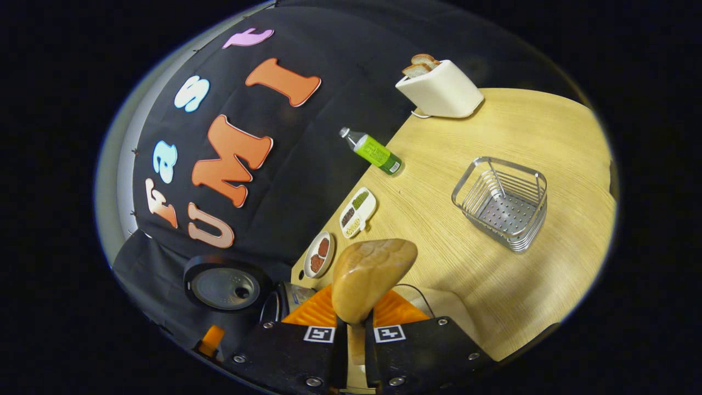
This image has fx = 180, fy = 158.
> Point to a green bottle.
[373, 152]
> The spot at [295, 250] or the spot at [351, 71]: which one is nearer the camera?
the spot at [351, 71]
> I want to know how far the small plate near [319, 253] is from the spot at [443, 127]. (in cm) Round it.
62 centimetres
